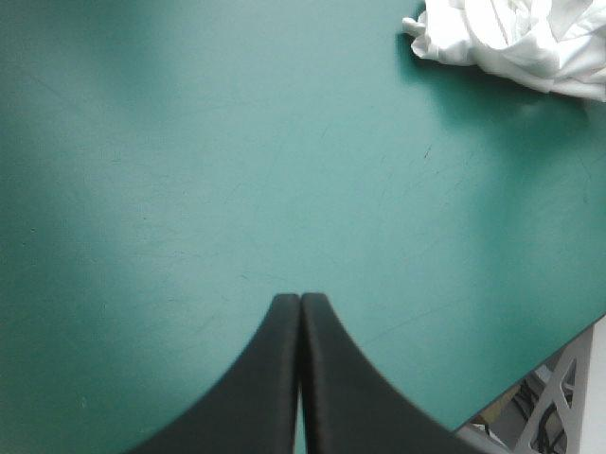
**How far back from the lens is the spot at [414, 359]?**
It's 41.2 cm away.

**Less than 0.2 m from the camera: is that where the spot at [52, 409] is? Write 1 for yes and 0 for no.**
0

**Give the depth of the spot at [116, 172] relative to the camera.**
42.9 cm.

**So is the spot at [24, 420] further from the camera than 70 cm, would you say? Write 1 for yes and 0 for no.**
0

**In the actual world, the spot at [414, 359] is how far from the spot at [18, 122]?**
Roughly 41.4 cm in a straight line.

